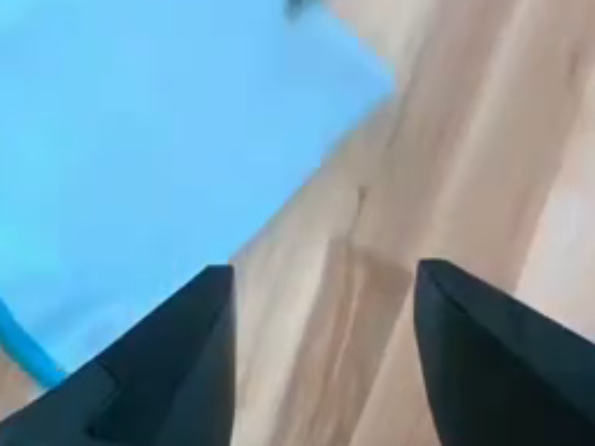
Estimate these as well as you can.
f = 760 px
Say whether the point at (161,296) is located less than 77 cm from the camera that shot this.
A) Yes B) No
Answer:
A
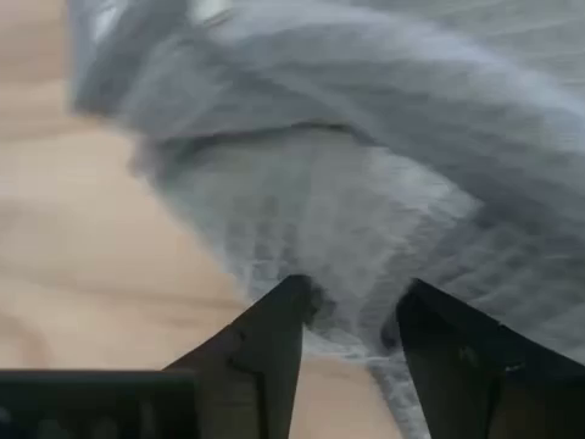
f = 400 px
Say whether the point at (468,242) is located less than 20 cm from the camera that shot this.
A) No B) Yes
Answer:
B
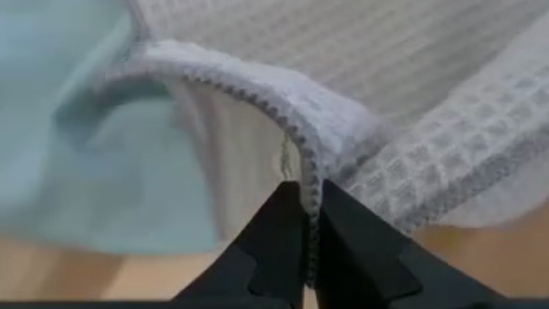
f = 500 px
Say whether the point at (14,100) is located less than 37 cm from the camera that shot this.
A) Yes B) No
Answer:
A
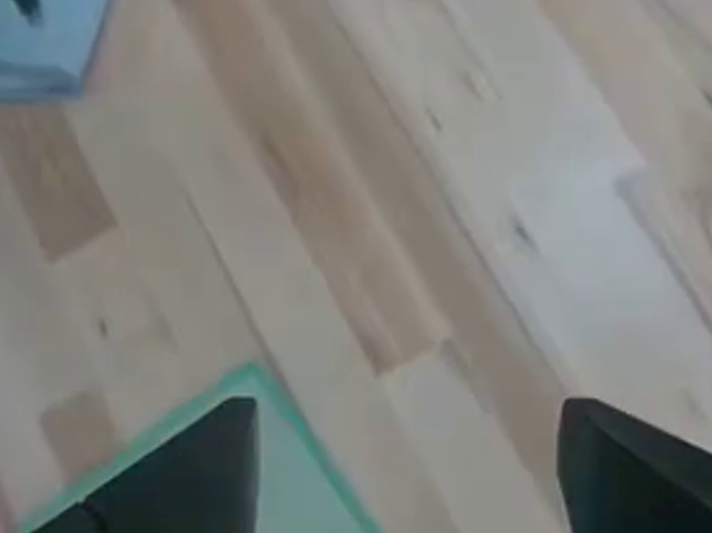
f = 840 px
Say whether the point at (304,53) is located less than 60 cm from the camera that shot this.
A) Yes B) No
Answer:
A
